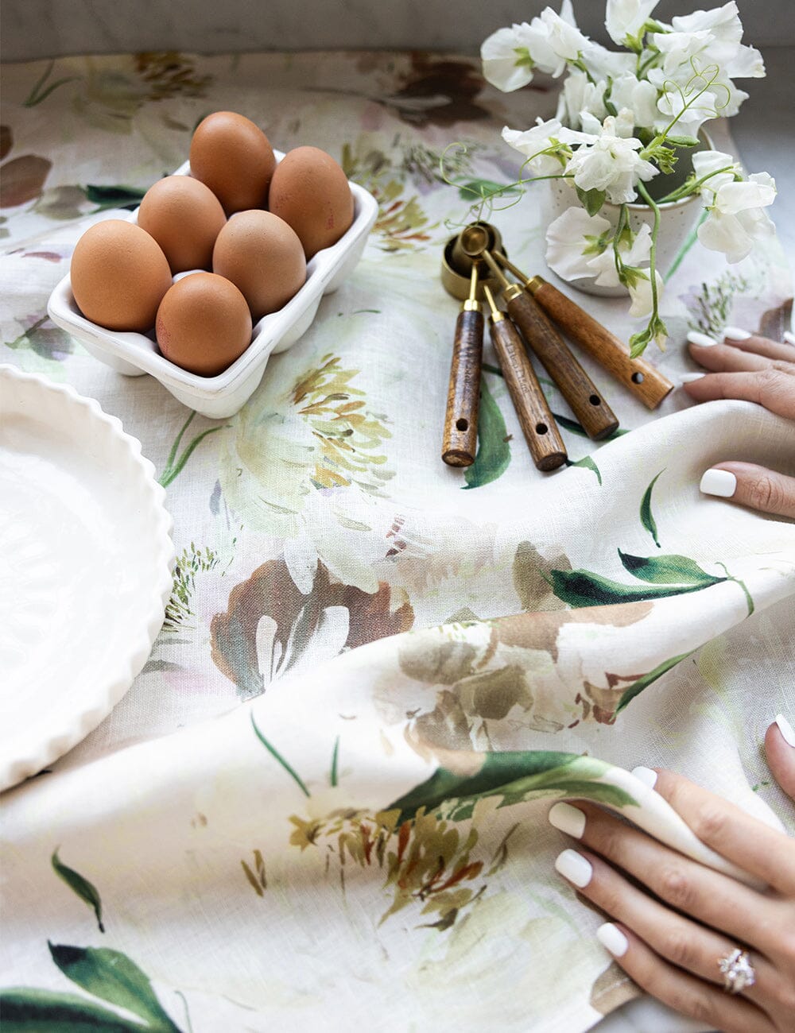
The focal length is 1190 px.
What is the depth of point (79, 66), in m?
0.780
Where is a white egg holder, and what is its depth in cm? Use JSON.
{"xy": [264, 330], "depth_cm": 59.6}
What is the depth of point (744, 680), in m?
0.586
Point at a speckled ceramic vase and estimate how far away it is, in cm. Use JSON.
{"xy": [640, 215], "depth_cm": 63.6}
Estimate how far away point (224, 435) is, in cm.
62.1
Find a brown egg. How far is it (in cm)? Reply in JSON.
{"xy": [119, 276], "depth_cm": 57.3}
